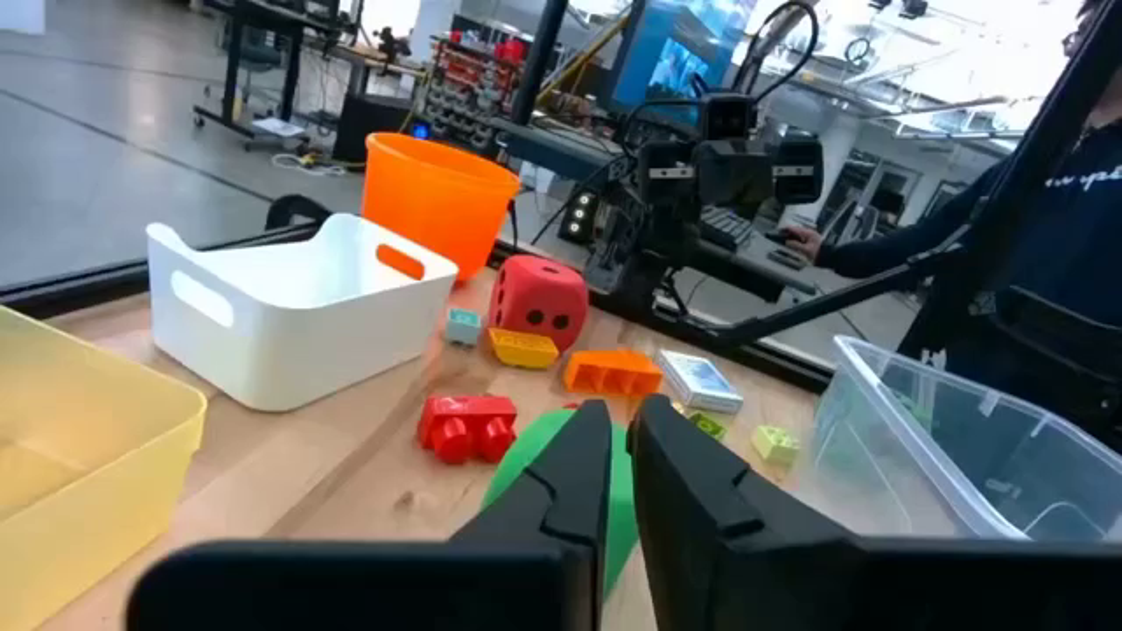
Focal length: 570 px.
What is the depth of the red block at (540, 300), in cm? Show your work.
Actual size: about 9.7 cm
Opposite edges: (494, 284), (584, 317)
Apparent size = sqrt((584 - 494)^2 + (317 - 284)^2) = 96 px
Distance = focal length * actual size / apparent size = 570 * 9.7 / 96 = 57.6 cm
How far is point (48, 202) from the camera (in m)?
2.380
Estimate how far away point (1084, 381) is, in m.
0.689
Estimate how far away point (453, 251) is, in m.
0.629
